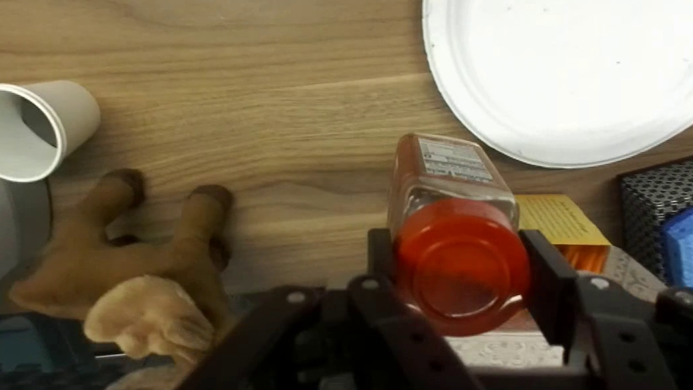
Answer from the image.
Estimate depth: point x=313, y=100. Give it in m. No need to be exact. 0.36 m
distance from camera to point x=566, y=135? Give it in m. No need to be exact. 0.35 m
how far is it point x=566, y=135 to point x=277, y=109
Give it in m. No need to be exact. 0.21 m
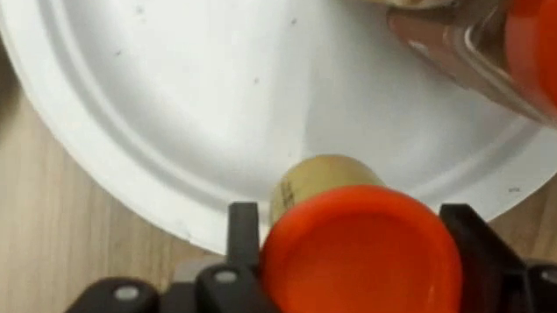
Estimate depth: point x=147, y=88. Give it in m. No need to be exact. 0.23 m
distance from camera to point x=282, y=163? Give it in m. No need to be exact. 0.24 m
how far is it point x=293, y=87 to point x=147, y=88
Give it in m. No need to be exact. 0.05 m
